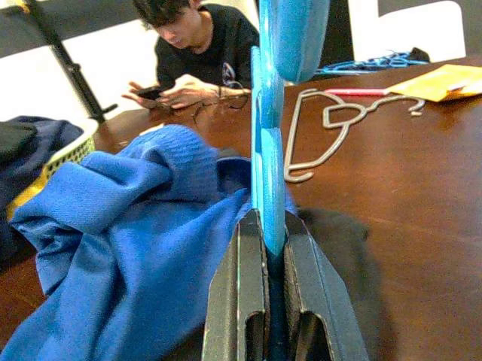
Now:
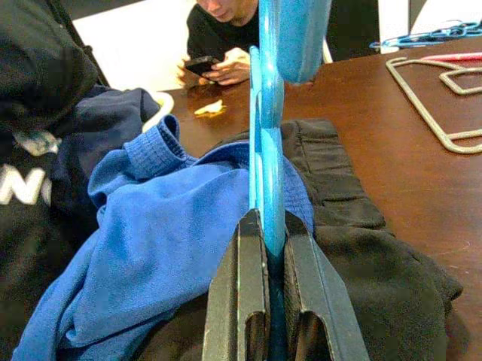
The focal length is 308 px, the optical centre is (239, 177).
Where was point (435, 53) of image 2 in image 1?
[335, 86]
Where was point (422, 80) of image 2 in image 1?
[311, 113]
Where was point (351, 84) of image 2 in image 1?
hidden
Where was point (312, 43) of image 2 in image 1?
on the gripper
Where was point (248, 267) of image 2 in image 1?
on the gripper
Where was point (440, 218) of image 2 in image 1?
hidden
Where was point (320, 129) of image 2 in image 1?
hidden
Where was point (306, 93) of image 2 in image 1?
[231, 120]
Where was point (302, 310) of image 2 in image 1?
on the gripper
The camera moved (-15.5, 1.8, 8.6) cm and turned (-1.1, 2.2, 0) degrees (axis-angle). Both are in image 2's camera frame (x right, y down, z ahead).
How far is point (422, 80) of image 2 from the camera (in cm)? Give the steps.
In image 1: (311, 113)
Lens distortion: small
Corrected for the turn = (311, 113) rotated by (1.1, -2.2, 0) degrees = (299, 107)
Shift in x = 299 - 422 = -123 px
Pixels from centre = 299 - 239 = 60 px
Depth = (focal length × move right - pixels from centre × move ahead) / shift = (308 × (-15.5) - 60 × 8.6) / (-123) = (-4774 - 516) / (-123) = -5290 / (-123) = 43.0 cm
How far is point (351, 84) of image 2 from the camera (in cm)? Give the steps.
In image 1: hidden, so can't triangulate
Estimated depth ≈ 49.5 cm
